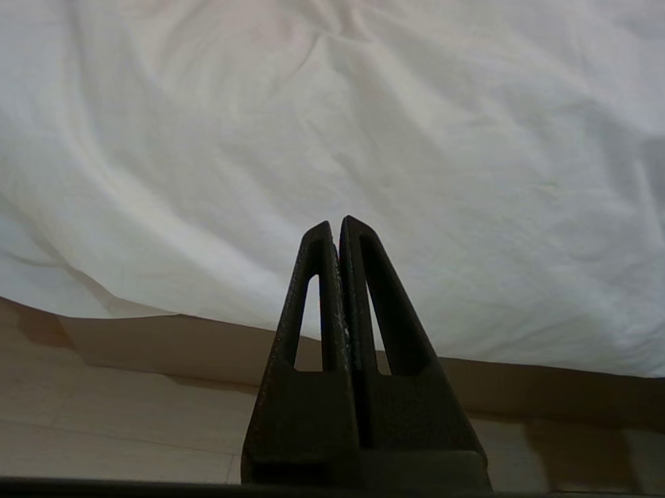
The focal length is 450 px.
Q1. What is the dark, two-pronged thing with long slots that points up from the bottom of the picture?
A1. A gripper's fingers

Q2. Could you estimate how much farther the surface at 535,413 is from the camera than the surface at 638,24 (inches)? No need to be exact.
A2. 14 in

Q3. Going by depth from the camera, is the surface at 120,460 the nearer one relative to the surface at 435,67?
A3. no

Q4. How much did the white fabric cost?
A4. The photo can't show that.

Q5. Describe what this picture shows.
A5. A dark gripper with its two fingers together is seen in front of a wrinkled white cloth draped over a brownish edge, with a pale floor below.

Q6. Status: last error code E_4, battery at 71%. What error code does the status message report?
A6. E_4

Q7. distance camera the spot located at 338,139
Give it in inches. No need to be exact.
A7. 15 in

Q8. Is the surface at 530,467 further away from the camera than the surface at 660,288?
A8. yes

